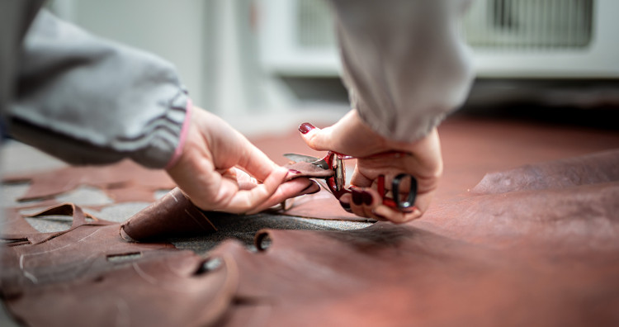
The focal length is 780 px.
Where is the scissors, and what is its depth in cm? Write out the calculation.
Location: (340, 177)
Edges: (284, 154), (416, 194)
Size in the image = √((416 − 284)² + (194 − 154)²) = 138 px
Real size ≈ 16.0 cm
Distance = focal length × real size ÷ size in the image = 780 × 16.0 ÷ 138 = 90.4 cm
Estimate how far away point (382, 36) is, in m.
0.74
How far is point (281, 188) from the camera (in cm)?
87.2
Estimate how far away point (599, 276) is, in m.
0.71
